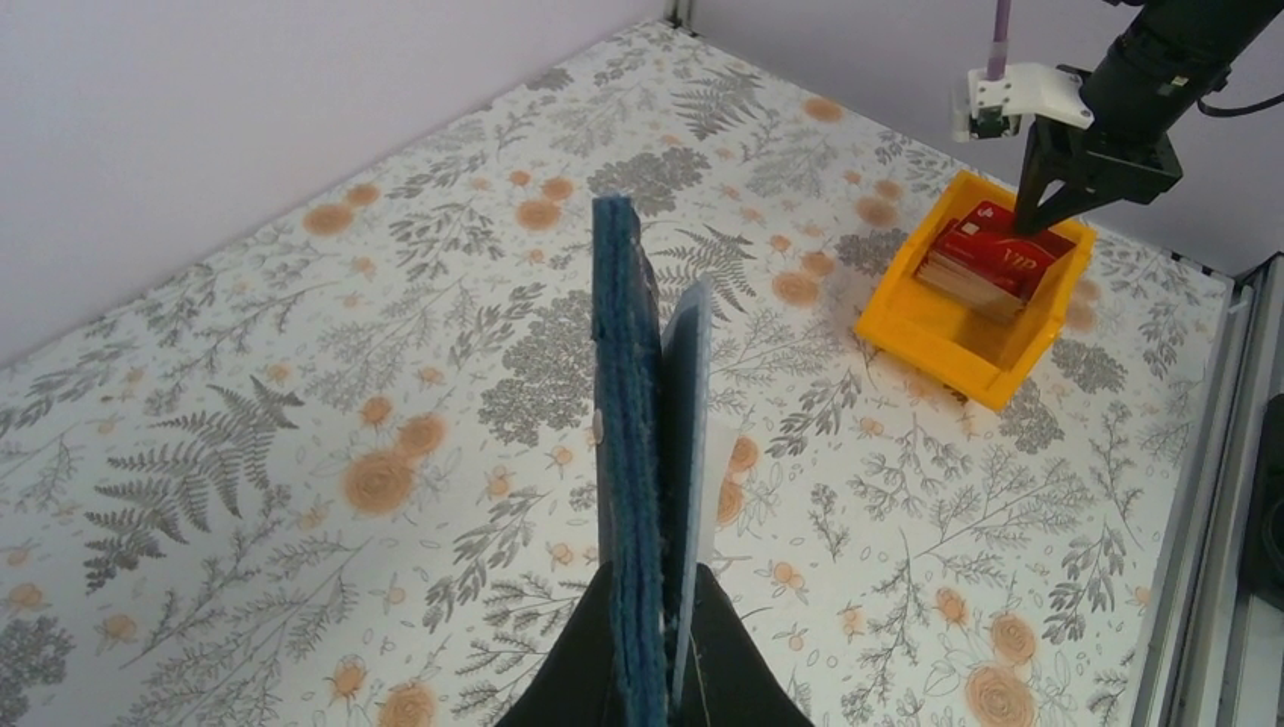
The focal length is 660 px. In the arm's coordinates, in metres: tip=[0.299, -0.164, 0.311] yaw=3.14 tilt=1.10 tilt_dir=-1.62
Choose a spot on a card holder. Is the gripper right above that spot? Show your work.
Card holder: at (629, 455)
Going straight down, the gripper lands at: (657, 598)
Offset right in the picture ~ -0.006 m
Offset up in the picture ~ 0.000 m
Picture right, in the arm's axes = (cos(yaw), sin(yaw)) = (cos(3.14), sin(3.14)) = (-1.000, 0.002)
Picture up, in the arm's axes = (-sin(yaw), cos(yaw)) = (-0.002, -1.000)
Move = offset right * picture right + offset up * picture up = -0.006 * (-1.000, 0.002) + 0.000 * (-0.002, -1.000) = (0.006, 0.000) m
New position = tip + move = (0.299, -0.164) + (0.006, 0.000) = (0.305, -0.164) m
Length of the move = sqrt(0.006**2 + 0.000**2) = 0.006 m
Lined up (within 0.02 m)? 0.006 < 0.02, so yes
